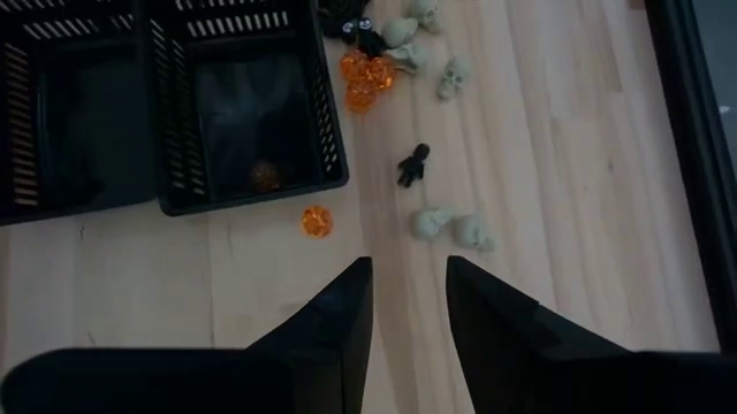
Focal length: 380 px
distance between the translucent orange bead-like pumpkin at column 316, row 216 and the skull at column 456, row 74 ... 6 inches
